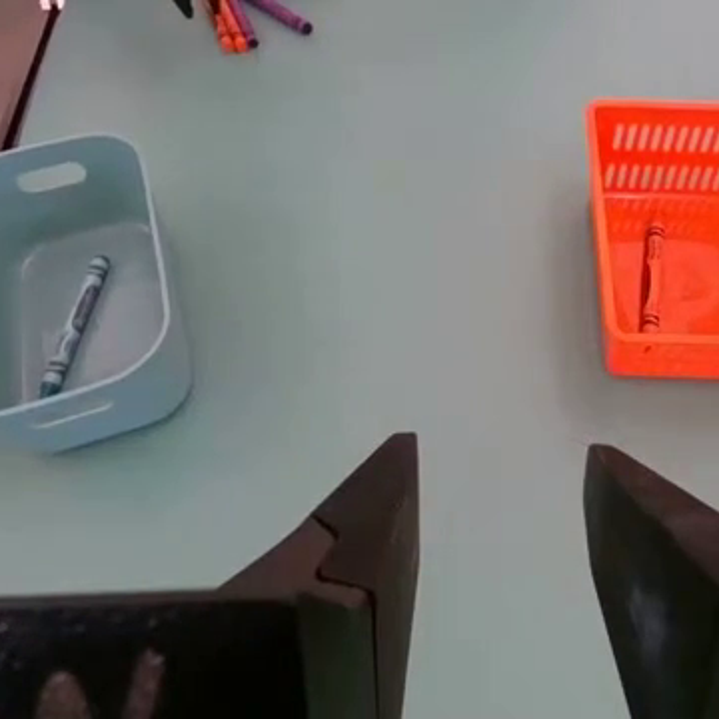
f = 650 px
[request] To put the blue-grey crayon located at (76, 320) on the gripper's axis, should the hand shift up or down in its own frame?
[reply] down
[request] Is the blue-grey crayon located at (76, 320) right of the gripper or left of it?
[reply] left
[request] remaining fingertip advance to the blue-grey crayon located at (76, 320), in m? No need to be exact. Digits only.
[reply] 0.23
